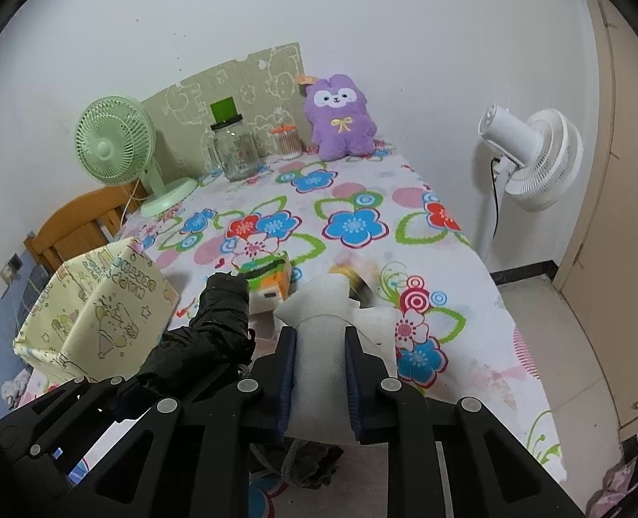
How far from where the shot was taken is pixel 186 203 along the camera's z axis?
1.736 feet

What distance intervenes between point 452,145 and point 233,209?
605 millimetres

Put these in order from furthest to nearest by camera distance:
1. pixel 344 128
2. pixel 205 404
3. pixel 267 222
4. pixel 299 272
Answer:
1. pixel 344 128
2. pixel 267 222
3. pixel 299 272
4. pixel 205 404

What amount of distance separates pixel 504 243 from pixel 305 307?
1052mm

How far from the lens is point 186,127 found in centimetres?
58.1

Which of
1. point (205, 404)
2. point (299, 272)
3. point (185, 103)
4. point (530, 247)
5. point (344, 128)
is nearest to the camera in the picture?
point (205, 404)

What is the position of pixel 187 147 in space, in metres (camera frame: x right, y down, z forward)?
(-0.363, -0.312, 0.618)

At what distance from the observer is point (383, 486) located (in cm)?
11.3

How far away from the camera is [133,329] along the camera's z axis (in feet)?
0.658

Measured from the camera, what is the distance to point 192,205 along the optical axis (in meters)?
0.511

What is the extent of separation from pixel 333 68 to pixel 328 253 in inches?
19.72

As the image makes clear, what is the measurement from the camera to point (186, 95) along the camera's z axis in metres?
0.523

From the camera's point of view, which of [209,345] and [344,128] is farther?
[344,128]

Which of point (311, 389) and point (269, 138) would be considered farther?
point (269, 138)

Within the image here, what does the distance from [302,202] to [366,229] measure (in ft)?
0.420

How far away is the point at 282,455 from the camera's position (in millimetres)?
117

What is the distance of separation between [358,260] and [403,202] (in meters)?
0.130

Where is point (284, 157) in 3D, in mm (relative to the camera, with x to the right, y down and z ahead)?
(-82, -241, 589)

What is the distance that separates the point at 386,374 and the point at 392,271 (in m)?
0.174

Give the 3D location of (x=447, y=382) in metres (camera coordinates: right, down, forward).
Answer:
(0.092, 0.087, 0.157)

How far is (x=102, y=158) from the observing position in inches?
15.03

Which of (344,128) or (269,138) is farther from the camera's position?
(269,138)

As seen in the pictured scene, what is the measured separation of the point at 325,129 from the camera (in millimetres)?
490
